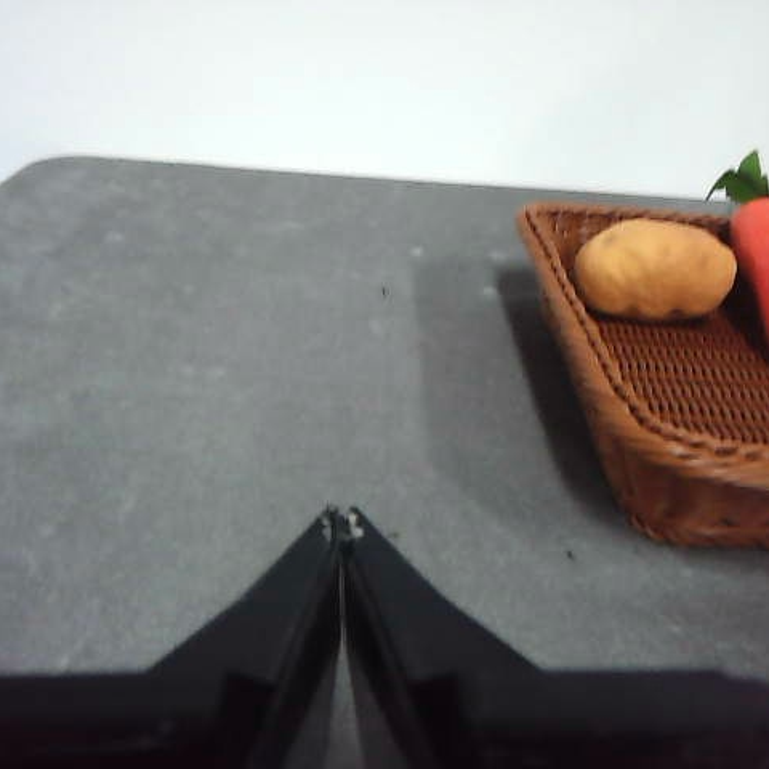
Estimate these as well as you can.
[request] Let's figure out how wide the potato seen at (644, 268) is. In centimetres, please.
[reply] 6.0 cm.
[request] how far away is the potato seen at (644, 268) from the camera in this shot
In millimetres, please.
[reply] 428 mm.
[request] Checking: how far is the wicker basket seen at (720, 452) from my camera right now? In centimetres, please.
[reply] 25.7 cm.
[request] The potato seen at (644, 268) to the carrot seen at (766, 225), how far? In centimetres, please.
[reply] 9.0 cm.
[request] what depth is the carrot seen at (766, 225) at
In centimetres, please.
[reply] 44.8 cm.
